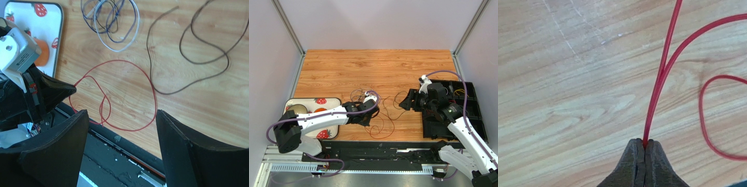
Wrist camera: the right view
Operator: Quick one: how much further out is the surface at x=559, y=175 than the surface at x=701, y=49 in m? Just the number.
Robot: 0.034
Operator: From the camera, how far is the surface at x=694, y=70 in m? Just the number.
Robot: 0.208
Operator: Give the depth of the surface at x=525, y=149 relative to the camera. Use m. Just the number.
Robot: 0.232
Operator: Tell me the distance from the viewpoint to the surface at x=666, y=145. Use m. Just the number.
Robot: 0.226
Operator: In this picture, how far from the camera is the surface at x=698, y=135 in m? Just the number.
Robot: 0.223
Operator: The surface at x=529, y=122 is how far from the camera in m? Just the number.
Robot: 0.225
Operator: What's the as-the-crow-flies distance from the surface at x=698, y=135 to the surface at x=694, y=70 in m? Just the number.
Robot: 0.043
